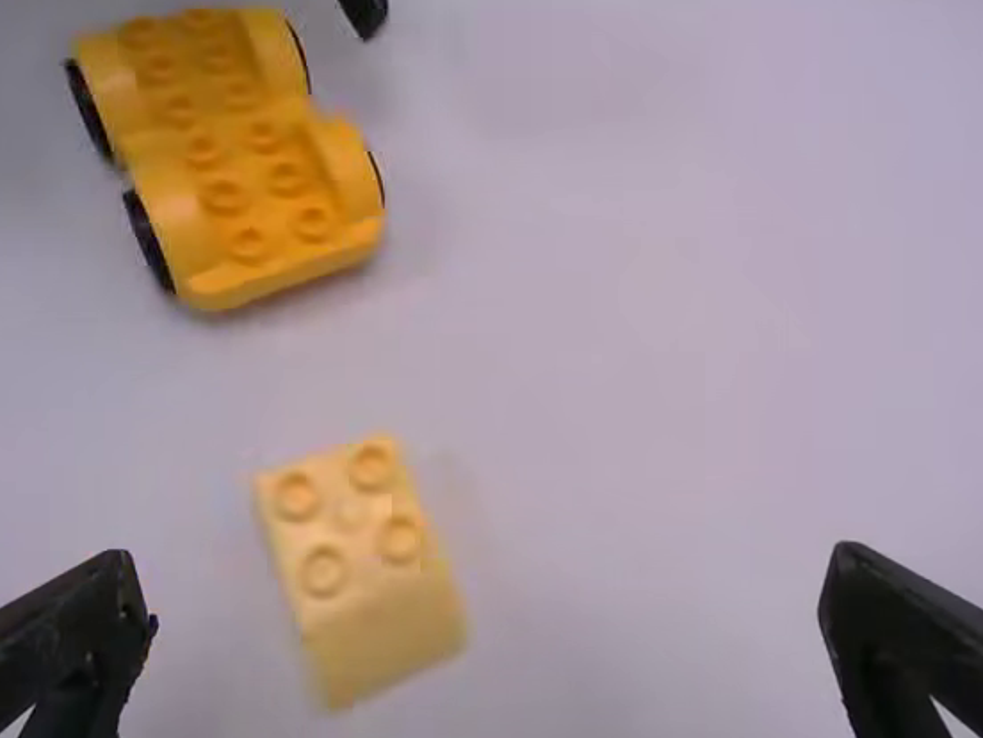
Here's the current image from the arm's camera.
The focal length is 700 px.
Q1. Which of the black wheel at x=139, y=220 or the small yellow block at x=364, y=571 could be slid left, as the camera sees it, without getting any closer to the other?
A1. The black wheel

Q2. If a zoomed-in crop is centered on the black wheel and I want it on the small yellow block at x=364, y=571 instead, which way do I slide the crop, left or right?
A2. Right

